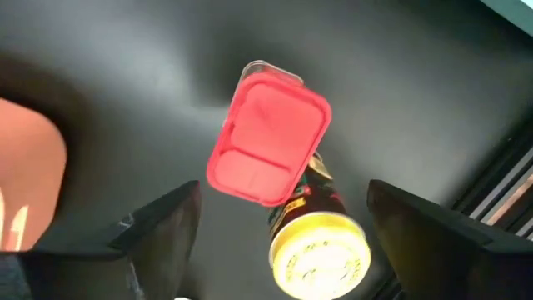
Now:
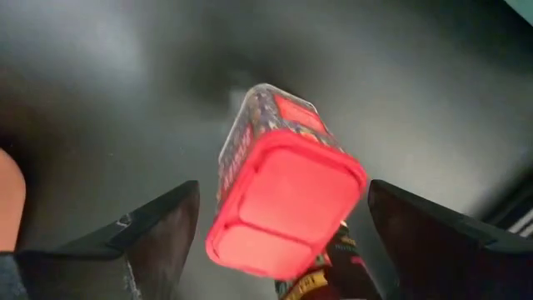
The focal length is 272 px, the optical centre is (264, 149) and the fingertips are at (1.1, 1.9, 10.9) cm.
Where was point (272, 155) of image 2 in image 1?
[253, 89]
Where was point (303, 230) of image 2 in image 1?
[281, 154]
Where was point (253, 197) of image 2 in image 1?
[240, 126]
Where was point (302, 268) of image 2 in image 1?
[286, 194]
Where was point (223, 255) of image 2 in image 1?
[220, 179]
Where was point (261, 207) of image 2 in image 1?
[247, 134]
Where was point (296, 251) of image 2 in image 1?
[276, 174]
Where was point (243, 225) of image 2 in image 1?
[234, 149]
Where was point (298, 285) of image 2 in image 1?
[283, 210]
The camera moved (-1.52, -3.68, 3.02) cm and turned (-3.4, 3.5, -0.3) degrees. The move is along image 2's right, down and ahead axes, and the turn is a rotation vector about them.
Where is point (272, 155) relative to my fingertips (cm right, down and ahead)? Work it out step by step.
Match in image 1: (253, 89)
Lens distortion: small
With the camera's turn undone = (253, 89) rotated by (3.4, -3.5, 0.3) degrees = (236, 71)
Disparity in y = 71 − 155 = -84 px
Pixels from centre = 71 − 149 = -78 px
Depth = (focal length × move down − pixels from centre × move ahead) ÷ disparity = (272 × (-3.68) − (-78) × 3.02) ÷ (-84) = (-1000.96 − (-235.56)) ÷ (-84) = -765.4 ÷ (-84) = 9.1 cm
Right of the camera = (x − centre x) × depth ÷ focal length = (272 − 264) × 9.1 ÷ 272 = 0.3 cm
Down from the camera = (y − centre y) × depth ÷ focal length = (155 − 149) × 9.1 ÷ 272 = 0.2 cm
Offset = (right, down, depth) − fingertips = (0.3, 0.2, 9.1) − (1.1, 1.9, 10.9) = (-0.8, -1.7, -1.8) cm
If I closed now, would that point be between the fingertips? no
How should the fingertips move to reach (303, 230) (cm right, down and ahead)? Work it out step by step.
Match in image 1: (281, 154)
Lens distortion: small
With the camera's turn undone = (281, 154) rotated by (3.4, -3.5, 0.3) degrees = (264, 138)
Disparity in y = 138 − 230 = -92 px
Pixels from centre = 138 − 149 = -11 px
Depth = (focal length × move down − pixels from centre × move ahead) ÷ disparity = (272 × (-3.68) − (-11) × 3.02) ÷ (-92) = (-1000.96 − (-33.22)) ÷ (-92) = -967.74 ÷ (-92) = 10.5 cm
Right of the camera = (x − centre x) × depth ÷ focal length = (303 − 264) × 10.5 ÷ 272 = 1.5 cm
Down from the camera = (y − centre y) × depth ÷ focal length = (230 − 149) × 10.5 ÷ 272 = 3.1 cm
Offset = (right, down, depth) − fingertips = (1.5, 3.1, 10.5) − (1.1, 1.9, 10.9) = (0.4, 1.2, -0.4) cm
If I closed now, would that point be between the fingertips? maybe
